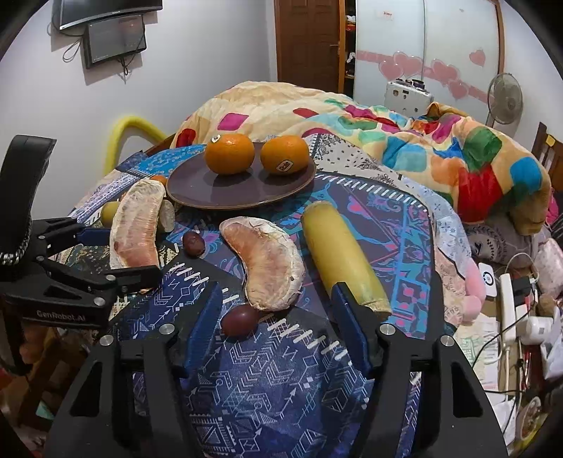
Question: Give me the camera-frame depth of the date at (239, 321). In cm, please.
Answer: About 13.0 cm.

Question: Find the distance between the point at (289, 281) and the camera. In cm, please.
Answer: About 14.5 cm.

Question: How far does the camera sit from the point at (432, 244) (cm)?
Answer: About 18.8 cm.

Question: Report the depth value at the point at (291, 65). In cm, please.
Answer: About 209.1 cm.

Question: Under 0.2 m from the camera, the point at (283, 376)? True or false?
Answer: True.

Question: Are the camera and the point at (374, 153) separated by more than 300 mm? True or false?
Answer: True.

